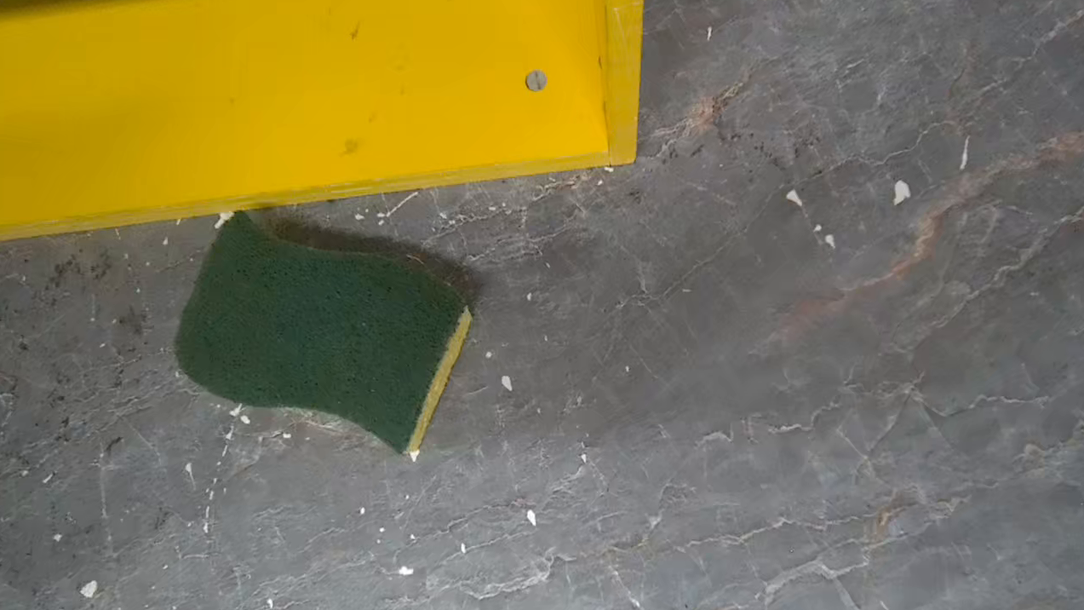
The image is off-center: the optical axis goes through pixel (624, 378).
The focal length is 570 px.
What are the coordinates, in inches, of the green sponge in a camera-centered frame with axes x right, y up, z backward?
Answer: (-4.4, 0.9, -9.4)
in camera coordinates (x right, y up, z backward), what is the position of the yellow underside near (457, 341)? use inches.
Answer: (-2.4, 0.8, -9.9)
